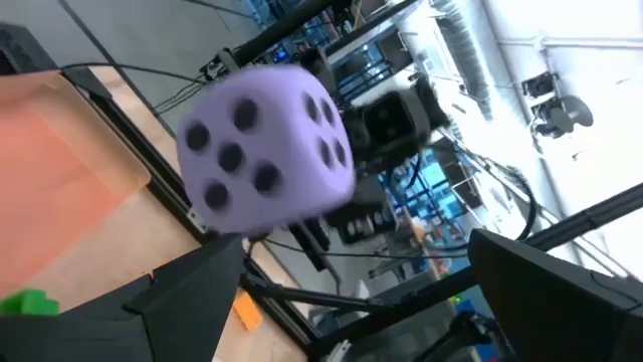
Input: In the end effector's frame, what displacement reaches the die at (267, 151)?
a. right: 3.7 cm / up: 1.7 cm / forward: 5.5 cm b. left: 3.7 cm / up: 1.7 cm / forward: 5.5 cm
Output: b
